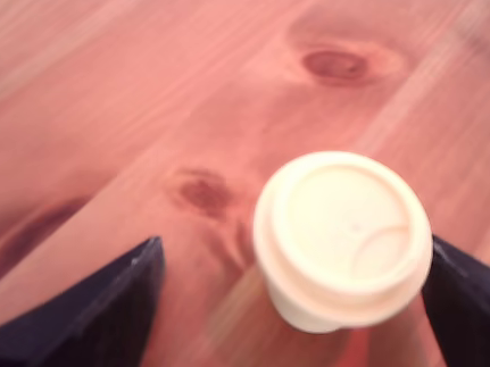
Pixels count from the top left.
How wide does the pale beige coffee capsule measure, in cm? 3.5 cm
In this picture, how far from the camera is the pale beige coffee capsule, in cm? Close to 10.0 cm.
